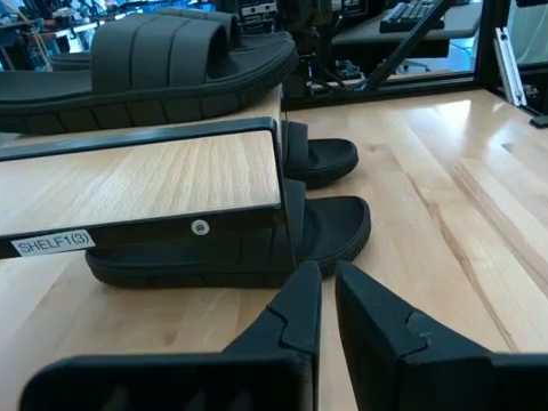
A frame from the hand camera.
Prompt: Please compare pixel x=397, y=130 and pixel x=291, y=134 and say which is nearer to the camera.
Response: Pixel x=291, y=134

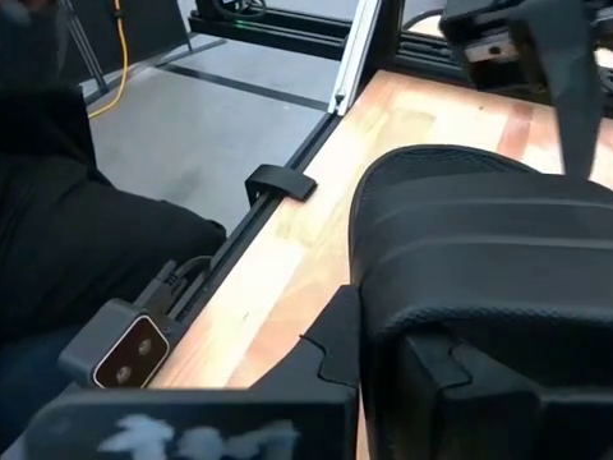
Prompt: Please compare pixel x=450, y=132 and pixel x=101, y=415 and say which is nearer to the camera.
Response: Pixel x=101, y=415

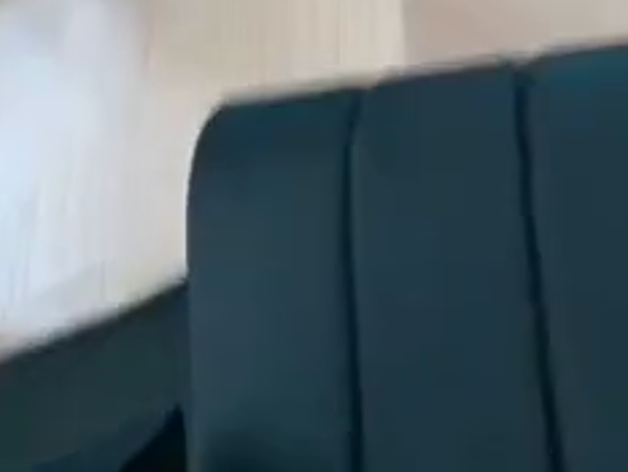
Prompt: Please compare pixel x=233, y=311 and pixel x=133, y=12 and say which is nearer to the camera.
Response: Pixel x=233, y=311

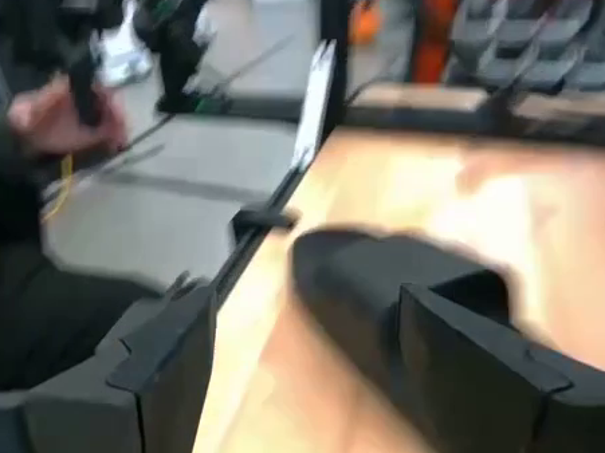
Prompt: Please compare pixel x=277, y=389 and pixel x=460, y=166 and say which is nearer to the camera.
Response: Pixel x=277, y=389

